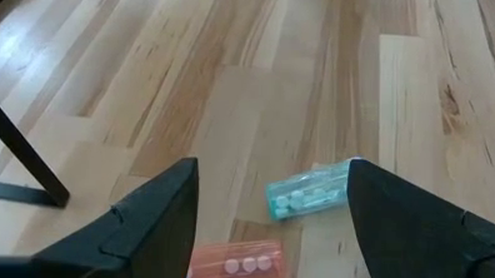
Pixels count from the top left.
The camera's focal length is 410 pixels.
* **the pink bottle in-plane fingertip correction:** left 1.6 cm and down 10.7 cm
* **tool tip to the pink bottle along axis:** 9.1 cm
